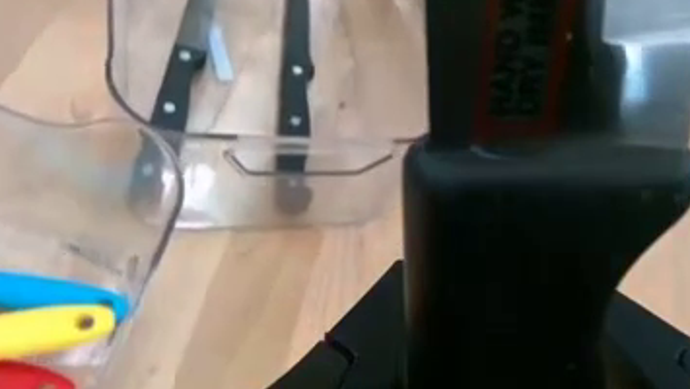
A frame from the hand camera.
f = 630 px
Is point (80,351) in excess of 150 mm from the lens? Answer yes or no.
Yes
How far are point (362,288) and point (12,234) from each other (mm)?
176 mm
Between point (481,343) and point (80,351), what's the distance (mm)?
284 mm
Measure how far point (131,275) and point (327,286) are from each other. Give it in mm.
100 mm
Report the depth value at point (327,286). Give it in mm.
355 mm
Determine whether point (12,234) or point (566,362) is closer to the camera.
Point (566,362)
